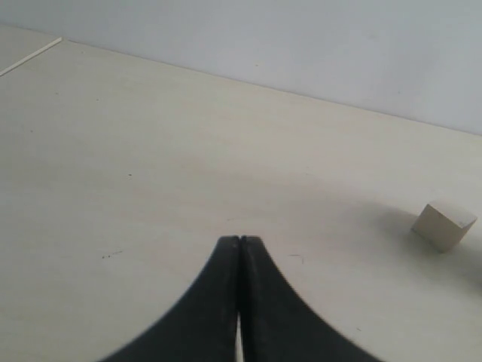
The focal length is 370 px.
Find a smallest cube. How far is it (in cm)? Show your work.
Location: (444, 226)
Opposite edges: (429, 241), (455, 207)
Size in pixels = sqrt((455 - 429)^2 + (241 - 207)^2) = 43 px
Actual size ≈ 4.7 cm
Depth = focal length * actual size / size in pixels = 370 * 4.7 / 43 = 40.4 cm
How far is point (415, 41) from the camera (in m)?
0.588
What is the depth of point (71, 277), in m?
0.302
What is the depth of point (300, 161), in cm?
49.6
